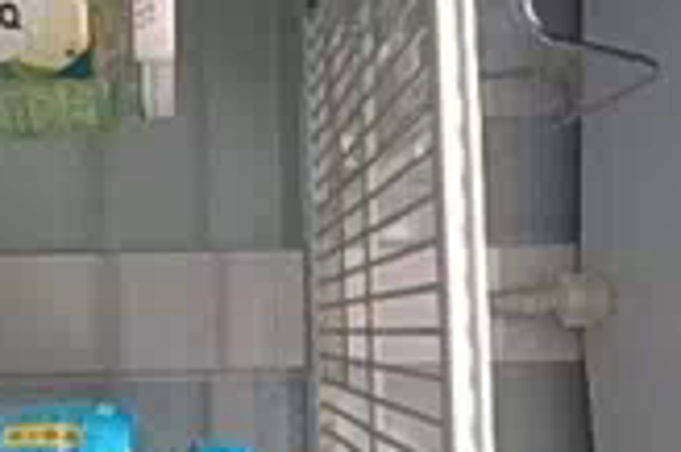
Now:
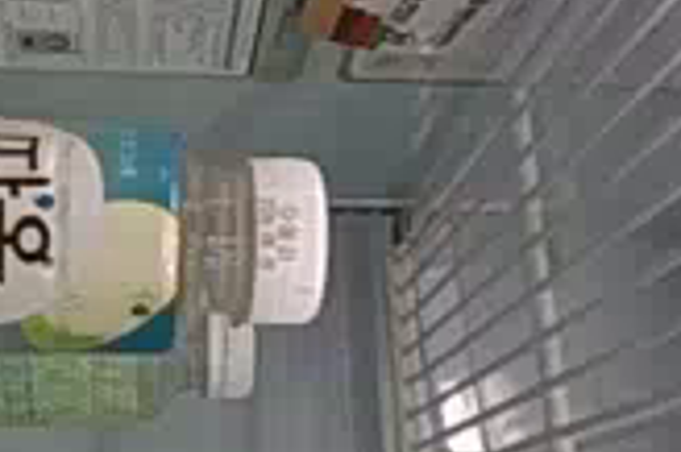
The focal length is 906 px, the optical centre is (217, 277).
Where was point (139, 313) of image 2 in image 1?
[69, 55]
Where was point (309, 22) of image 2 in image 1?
out of view
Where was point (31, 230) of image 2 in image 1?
[8, 10]
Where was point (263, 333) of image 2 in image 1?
[211, 80]
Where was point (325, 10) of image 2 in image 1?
out of view
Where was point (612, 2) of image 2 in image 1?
out of view
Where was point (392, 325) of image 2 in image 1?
[306, 72]
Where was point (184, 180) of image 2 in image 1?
out of view
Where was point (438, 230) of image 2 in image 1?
out of view
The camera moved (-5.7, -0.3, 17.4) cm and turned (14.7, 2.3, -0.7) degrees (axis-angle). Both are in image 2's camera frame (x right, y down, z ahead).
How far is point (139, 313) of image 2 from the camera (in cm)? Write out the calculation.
Same point in image 1: (69, 55)
Lens distortion: small
Corrected for the turn = (69, 55) rotated by (-14.7, -2.3, 0.7) degrees = (37, 289)
Shift in x = 37 - 139 = -102 px
Pixels from centre = 37 - 217 = -180 px
Depth = (focal length * move right - pixels from centre * move ahead) / shift = (906 * (-5.7) - (-180) * 17.4) / (-102) = (-5164.2 - (-3132)) / (-102) = -2032.2 / (-102) = 19.9 cm
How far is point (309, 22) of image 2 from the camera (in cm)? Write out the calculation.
Same point in image 1: out of view, so can't triangulate
Depth by eye: about 32.0 cm
